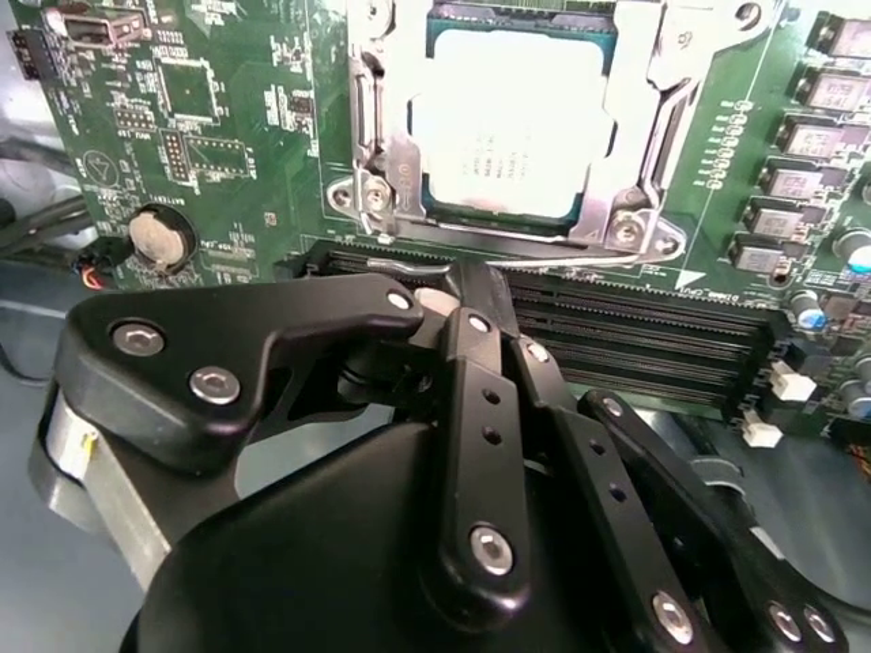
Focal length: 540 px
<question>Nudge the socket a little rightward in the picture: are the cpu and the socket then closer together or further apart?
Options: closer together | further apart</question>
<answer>closer together</answer>
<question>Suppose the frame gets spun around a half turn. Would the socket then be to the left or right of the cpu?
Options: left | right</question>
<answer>right</answer>
